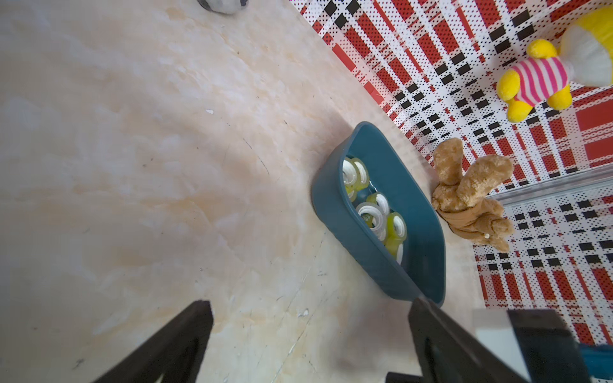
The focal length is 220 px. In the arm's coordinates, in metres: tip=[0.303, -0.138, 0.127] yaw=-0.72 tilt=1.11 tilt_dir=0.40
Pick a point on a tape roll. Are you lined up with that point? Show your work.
Tape roll: pixel (367, 209)
Going straight down, the gripper lands at: (214, 308)
Gap right in the picture ≈ 0.188 m
Gap up in the picture ≈ 0.118 m
Picture right, in the arm's axes = (cos(yaw), sin(yaw)) = (cos(-0.72), sin(-0.72)) = (0.752, -0.659)
Picture up, in the arm's axes = (-sin(yaw), cos(yaw)) = (0.659, 0.752)
Move = gap right × picture right + gap up × picture up = 0.188 × (0.752, -0.659) + 0.118 × (0.659, 0.752) = (0.219, -0.035) m
Goal = tip + move = (0.303, -0.138) + (0.219, -0.035) = (0.522, -0.173) m
Distance to move = √(0.219² + (-0.035)²) = 0.222 m
Lined up (within 0.02 m)? 0.222 ≥ 0.02, so no
